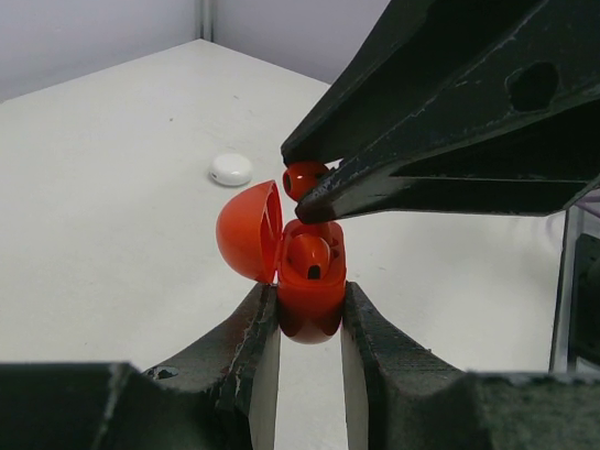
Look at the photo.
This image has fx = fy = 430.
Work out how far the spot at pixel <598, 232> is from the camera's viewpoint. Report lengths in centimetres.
53.4 centimeters
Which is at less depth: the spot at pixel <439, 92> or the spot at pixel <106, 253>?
The spot at pixel <439, 92>
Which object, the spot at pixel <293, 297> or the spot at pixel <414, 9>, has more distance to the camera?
The spot at pixel <293, 297>
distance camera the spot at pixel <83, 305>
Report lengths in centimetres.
34.9 centimeters
